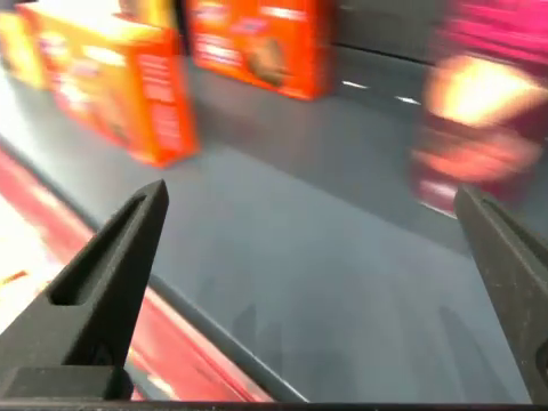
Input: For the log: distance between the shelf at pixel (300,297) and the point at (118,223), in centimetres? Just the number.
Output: 13.4
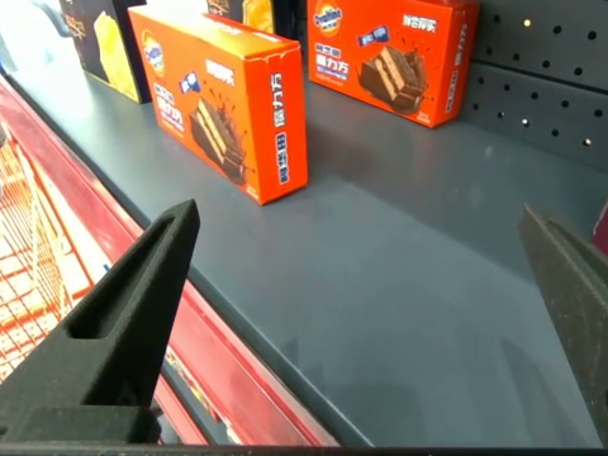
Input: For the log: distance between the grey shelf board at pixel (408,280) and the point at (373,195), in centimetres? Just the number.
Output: 8.1
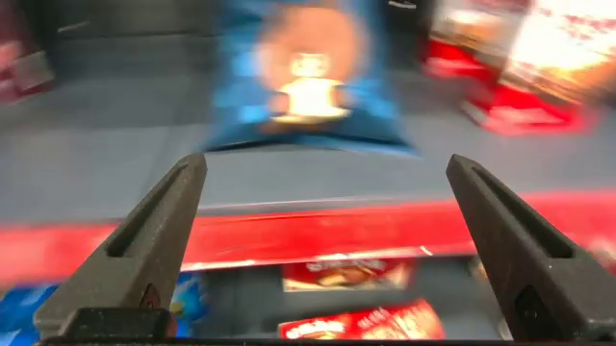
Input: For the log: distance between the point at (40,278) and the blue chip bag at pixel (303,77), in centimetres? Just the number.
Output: 26.0
